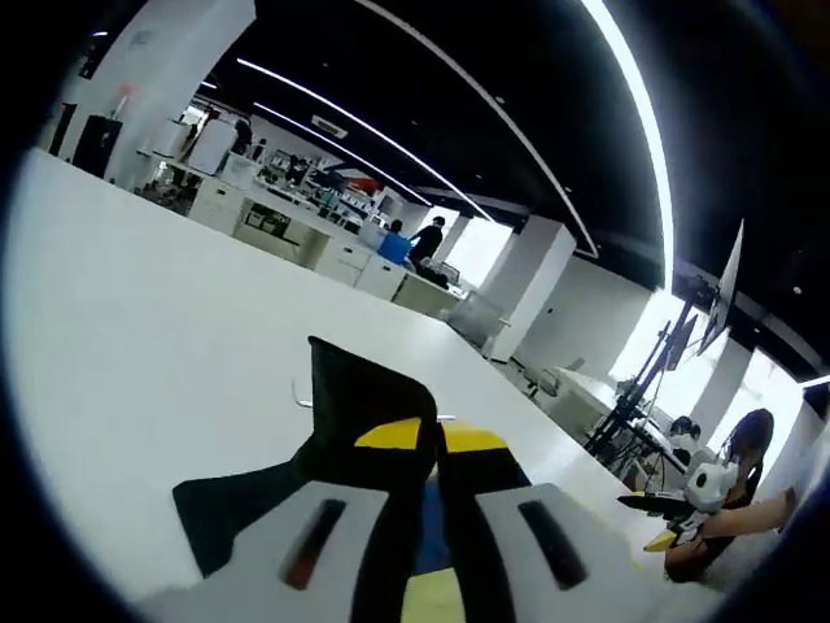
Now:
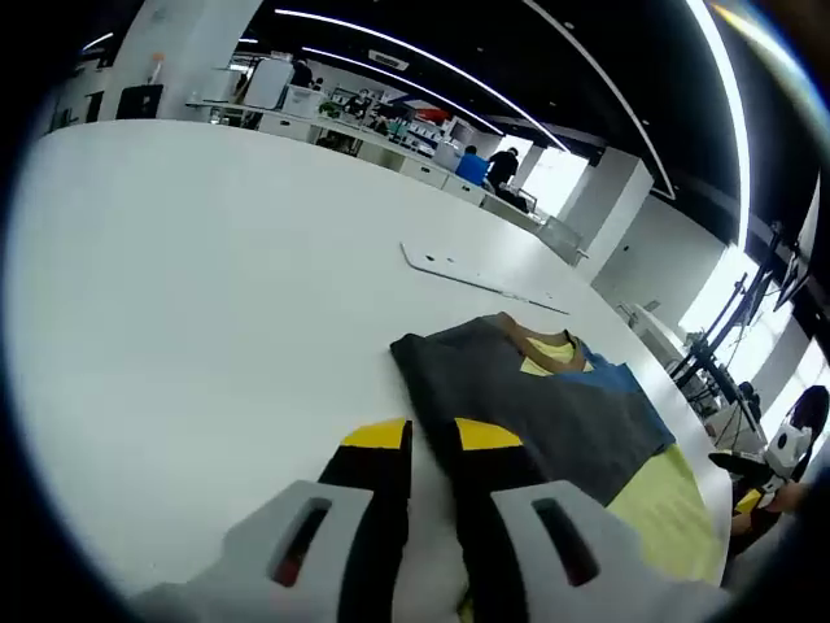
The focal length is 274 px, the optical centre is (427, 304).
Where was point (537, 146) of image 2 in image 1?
[463, 216]
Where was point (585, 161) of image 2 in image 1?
[510, 229]
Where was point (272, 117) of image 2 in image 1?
[211, 184]
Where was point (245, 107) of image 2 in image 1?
[188, 168]
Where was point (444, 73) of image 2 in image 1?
[378, 144]
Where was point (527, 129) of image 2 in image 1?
[454, 200]
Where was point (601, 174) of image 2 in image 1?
[524, 241]
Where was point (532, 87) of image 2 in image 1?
[461, 160]
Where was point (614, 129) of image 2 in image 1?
[538, 197]
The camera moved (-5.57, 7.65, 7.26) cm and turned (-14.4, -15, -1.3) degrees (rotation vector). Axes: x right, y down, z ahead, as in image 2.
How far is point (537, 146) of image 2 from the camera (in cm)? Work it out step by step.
Match in image 1: (463, 216)
Lens distortion: too large to triangulate
Depth by eye ≈ 540.3 cm
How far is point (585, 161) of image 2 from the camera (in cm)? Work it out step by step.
Match in image 1: (510, 229)
Lens distortion: too large to triangulate
Depth by eye ≈ 435.8 cm
